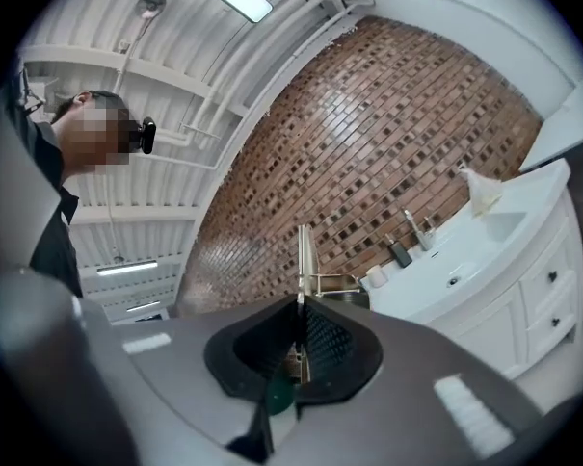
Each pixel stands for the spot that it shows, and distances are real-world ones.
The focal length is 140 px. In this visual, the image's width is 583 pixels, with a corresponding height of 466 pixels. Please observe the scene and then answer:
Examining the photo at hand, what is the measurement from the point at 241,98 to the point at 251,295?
7.173ft

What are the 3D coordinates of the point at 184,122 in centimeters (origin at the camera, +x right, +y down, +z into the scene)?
(-116.5, -114.9, 112.3)

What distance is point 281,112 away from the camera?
1.038 m

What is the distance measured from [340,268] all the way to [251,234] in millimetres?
857

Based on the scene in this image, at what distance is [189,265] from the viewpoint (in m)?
2.663

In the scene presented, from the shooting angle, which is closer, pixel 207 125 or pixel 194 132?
pixel 194 132

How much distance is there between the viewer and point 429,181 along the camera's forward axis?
544 mm

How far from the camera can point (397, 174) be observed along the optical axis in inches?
25.14

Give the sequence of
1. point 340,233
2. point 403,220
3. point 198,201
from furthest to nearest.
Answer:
point 198,201 → point 340,233 → point 403,220

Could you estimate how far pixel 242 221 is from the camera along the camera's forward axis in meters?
1.435

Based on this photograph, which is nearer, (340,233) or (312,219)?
(340,233)

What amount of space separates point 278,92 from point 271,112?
21.5 centimetres

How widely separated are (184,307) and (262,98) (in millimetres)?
5173

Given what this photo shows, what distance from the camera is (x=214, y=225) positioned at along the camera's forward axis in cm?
181.3

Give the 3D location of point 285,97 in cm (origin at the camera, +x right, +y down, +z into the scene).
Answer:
(-6.9, -120.0, 99.9)

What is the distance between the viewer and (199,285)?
2.394m

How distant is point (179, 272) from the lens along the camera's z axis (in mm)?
3285
